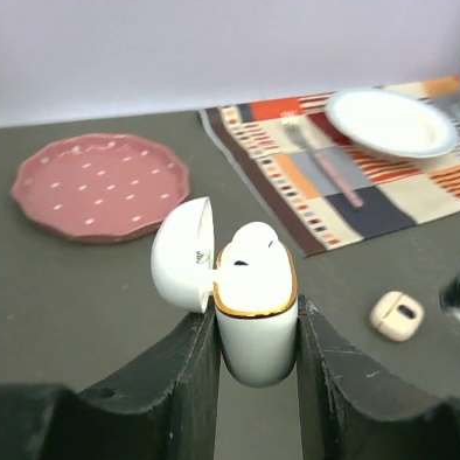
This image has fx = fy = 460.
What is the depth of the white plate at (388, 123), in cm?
69.7
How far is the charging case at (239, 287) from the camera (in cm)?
12.7
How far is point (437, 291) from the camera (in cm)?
51.0
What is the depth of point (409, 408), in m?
0.07
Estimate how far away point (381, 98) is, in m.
0.77
